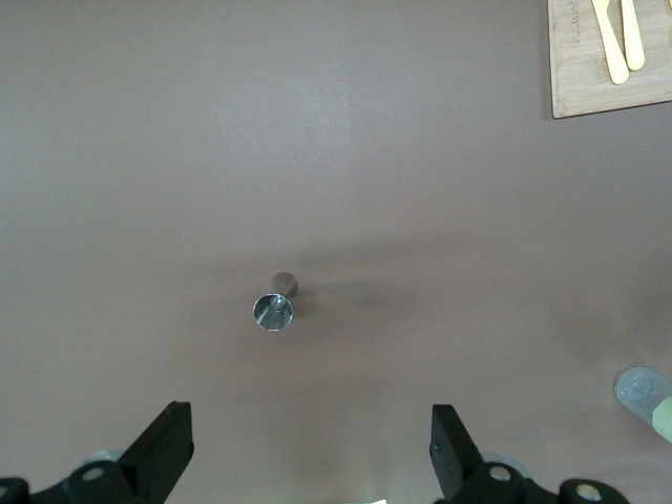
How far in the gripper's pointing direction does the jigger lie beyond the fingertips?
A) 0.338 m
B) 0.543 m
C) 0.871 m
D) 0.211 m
A
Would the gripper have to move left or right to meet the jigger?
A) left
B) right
A
